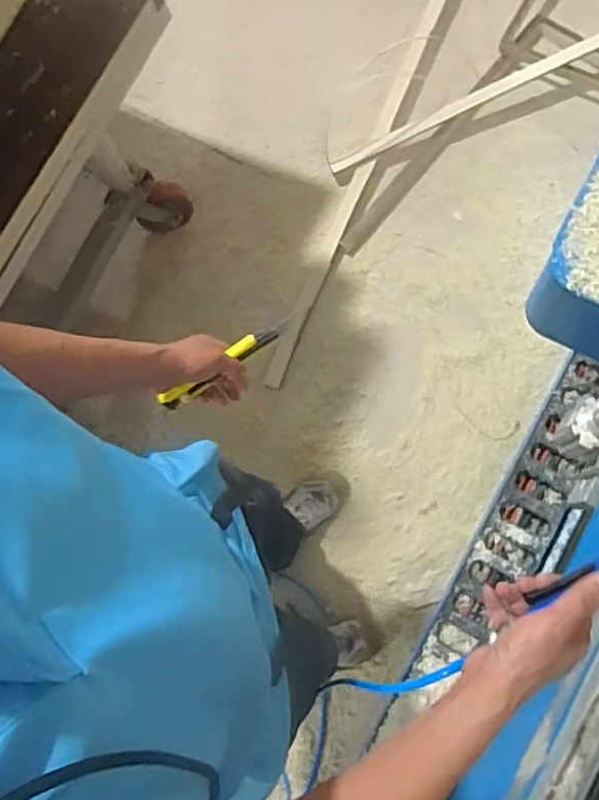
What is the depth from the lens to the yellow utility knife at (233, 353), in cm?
77.6
